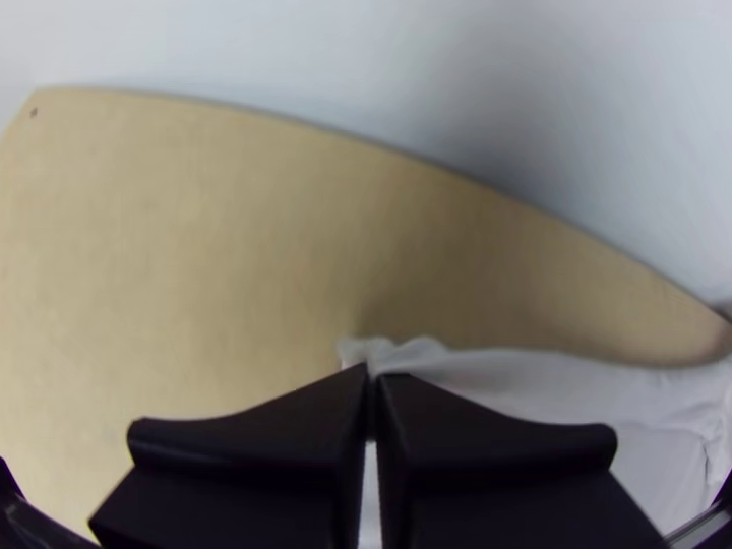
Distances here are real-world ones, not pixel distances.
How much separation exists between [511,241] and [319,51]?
164mm

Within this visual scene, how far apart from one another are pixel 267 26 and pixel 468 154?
0.500 feet

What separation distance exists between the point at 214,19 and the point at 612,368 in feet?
1.114

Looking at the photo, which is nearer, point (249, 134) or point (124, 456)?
point (124, 456)

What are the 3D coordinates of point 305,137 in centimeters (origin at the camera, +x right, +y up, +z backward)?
(-3.6, 8.1, -19.5)

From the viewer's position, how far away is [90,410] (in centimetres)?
11.4

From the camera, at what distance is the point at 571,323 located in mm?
206

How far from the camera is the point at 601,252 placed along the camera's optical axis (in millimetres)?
244

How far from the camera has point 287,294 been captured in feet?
0.528

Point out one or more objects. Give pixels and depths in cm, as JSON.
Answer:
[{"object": "cloth", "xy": [515, 377], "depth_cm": 17.7}]

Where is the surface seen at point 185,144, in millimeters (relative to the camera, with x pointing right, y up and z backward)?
(-103, 74, -172)

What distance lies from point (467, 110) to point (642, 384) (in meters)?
0.248

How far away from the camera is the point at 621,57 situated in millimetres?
123

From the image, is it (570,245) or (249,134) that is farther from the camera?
(570,245)

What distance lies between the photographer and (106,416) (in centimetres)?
11.6

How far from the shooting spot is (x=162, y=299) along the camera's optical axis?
14.2 centimetres

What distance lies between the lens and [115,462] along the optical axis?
0.359 feet

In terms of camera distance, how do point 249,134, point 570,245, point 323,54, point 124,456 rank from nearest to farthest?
point 124,456 → point 323,54 → point 249,134 → point 570,245
